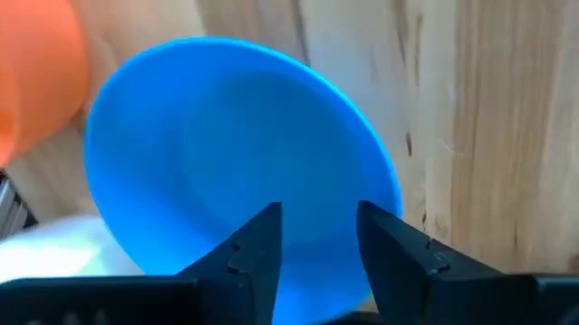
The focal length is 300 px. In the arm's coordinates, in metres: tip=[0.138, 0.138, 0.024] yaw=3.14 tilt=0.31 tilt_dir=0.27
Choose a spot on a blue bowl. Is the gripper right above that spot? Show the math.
Blue bowl: at (225, 153)
Where the gripper would land: (335, 181)
Offset right in the image ~ -0.054 m
Offset up in the image ~ 0.007 m
Image right, in the arm's axes = (cos(yaw), sin(yaw)) = (cos(3.14), sin(3.14)) = (-1.000, 0.002)
Image up, in the arm's axes = (-sin(yaw), cos(yaw)) = (-0.002, -1.000)
Move = offset right * image right + offset up * image up = -0.054 * (-1.000, 0.002) + 0.007 * (-0.002, -1.000) = (0.054, -0.007) m
New position = tip + move = (0.138, 0.138) + (0.054, -0.007) = (0.192, 0.131) m
Length of the move = sqrt(0.054**2 + (-0.007)**2) = 0.054 m
Lined up (within 0.02 m)? 0.054 >= 0.02, so no
